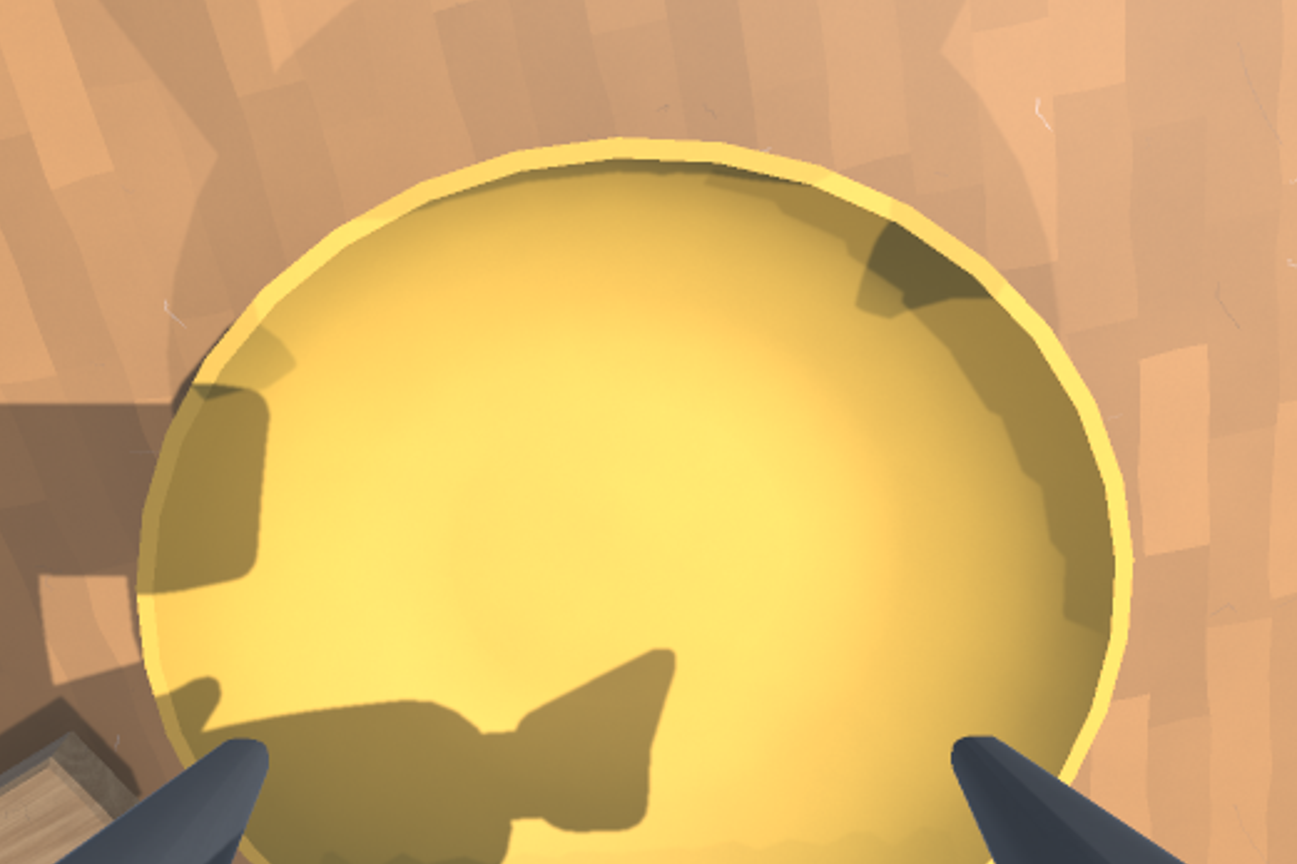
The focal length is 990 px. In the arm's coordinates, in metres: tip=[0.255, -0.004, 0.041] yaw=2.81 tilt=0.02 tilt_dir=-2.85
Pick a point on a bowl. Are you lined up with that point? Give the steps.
Bowl: pixel (633, 573)
Spot straight below the gripper: (594, 531)
Gap right in the image ≈ 0.009 m
Gap up in the image ≈ -0.010 m
Image right, in the arm's axes = (cos(yaw), sin(yaw)) = (cos(2.81), sin(2.81)) = (-0.946, 0.326)
Image up, in the arm's axes = (-sin(yaw), cos(yaw)) = (-0.326, -0.946)
Move = gap right × image right + gap up × image up = 0.009 × (-0.946, 0.326) + (-0.010) × (-0.326, -0.946) = (-0.005, 0.012) m
Target = tip + move = (0.255, -0.004) + (-0.005, 0.012) = (0.250, 0.008) m
Length of the move = √((-0.005)² + 0.012²) = 0.013 m
Lined up (within 0.02 m)? 0.013 < 0.02, so yes
